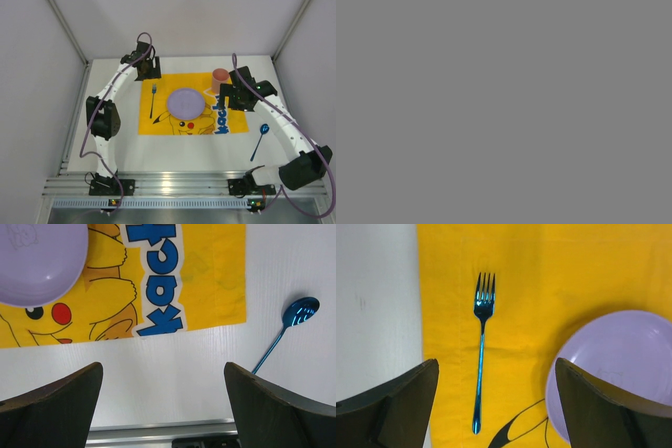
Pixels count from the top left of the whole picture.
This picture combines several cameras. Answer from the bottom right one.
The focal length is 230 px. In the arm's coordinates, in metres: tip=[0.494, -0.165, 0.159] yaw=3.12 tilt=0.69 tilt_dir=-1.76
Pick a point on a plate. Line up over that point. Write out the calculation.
Plate: at (622, 363)
Going straight down, the gripper lands at: (482, 331)
Offset right in the picture ≈ 0.183 m
Offset up in the picture ≈ -0.048 m
Picture right, in the arm's axes = (cos(yaw), sin(yaw)) = (cos(3.12), sin(3.12)) = (-1.000, 0.022)
Picture up, in the arm's axes = (-sin(yaw), cos(yaw)) = (-0.022, -1.000)
Move = offset right · picture right + offset up · picture up = 0.183 · (-1.000, 0.022) + (-0.048) · (-0.022, -1.000) = (-0.182, 0.052) m
Target = tip + move = (0.494, -0.165) + (-0.182, 0.052) = (0.312, -0.113) m
Distance to move = √((-0.182)² + 0.052²) = 0.189 m
Lined up already (within 0.02 m)? 0.189 ≥ 0.02, so no
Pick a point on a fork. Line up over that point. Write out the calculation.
Fork: at (482, 352)
Going straight down, the gripper lands at: (482, 331)
Offset right in the picture ≈ -0.001 m
Offset up in the picture ≈ -0.025 m
Picture right, in the arm's axes = (cos(yaw), sin(yaw)) = (cos(3.12), sin(3.12)) = (-1.000, 0.022)
Picture up, in the arm's axes = (-sin(yaw), cos(yaw)) = (-0.022, -1.000)
Move = offset right · picture right + offset up · picture up = -0.001 · (-1.000, 0.022) + (-0.025) · (-0.022, -1.000) = (0.002, 0.025) m
Target = tip + move = (0.494, -0.165) + (0.002, 0.025) = (0.496, -0.140) m
Distance to move = √(0.002² + 0.025²) = 0.025 m
Lined up already (within 0.02 m)? 0.025 ≥ 0.02, so no
